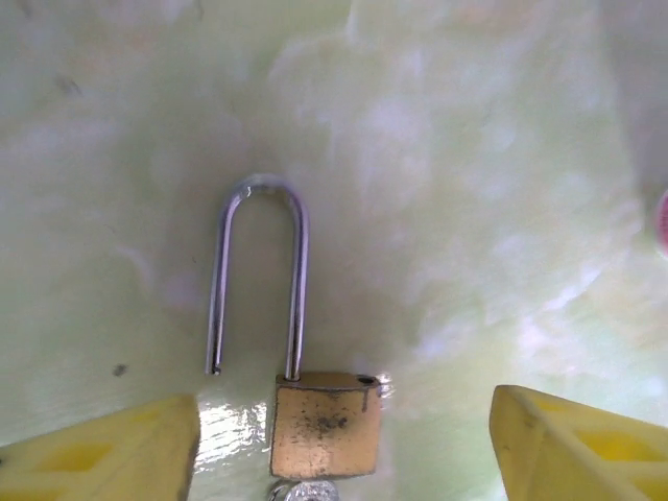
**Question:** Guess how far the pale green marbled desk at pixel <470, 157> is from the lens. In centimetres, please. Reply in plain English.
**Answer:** From where the picture was taken, the pale green marbled desk at pixel <470, 157> is about 12.3 cm away.

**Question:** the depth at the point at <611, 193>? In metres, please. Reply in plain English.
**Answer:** The distance from the camera to the point at <611, 193> is 0.137 m.

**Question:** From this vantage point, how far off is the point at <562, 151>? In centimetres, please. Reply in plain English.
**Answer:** Looking through the camera, the point at <562, 151> is about 13.0 cm away.

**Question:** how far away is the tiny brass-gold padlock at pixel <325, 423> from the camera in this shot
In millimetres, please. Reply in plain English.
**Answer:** Relative to the camera, the tiny brass-gold padlock at pixel <325, 423> sits at a depth of 110 mm.

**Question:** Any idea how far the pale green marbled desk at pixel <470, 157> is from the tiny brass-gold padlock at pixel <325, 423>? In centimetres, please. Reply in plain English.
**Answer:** The segment joining the pale green marbled desk at pixel <470, 157> and the tiny brass-gold padlock at pixel <325, 423> has a length of 8.8 cm.

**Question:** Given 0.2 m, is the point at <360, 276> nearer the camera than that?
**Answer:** yes

